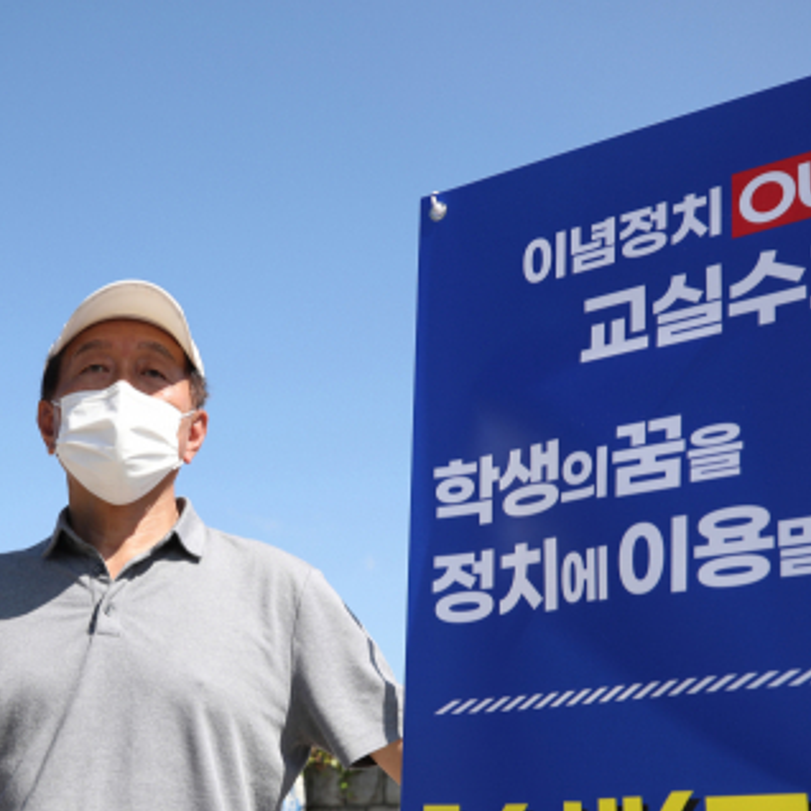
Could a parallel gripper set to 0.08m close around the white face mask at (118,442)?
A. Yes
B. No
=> B
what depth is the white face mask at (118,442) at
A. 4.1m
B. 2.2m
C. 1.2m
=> B
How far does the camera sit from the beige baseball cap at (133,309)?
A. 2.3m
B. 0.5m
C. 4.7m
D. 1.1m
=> A
